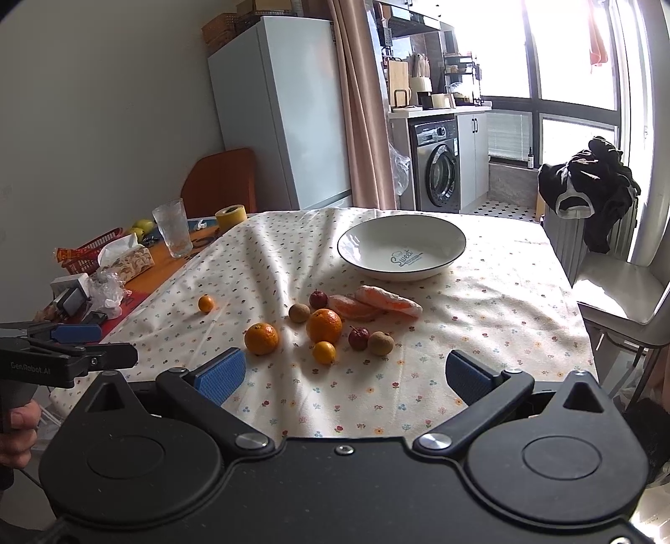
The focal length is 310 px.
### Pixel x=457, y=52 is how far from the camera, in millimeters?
Roughly 2237 millimeters.

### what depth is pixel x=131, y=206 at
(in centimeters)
Roughly 118.3 centimeters.

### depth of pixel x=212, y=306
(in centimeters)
Roughly 45.3 centimeters.

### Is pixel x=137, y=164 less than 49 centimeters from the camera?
Nope.

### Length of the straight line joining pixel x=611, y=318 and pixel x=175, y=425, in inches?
Roughly 41.5 inches.

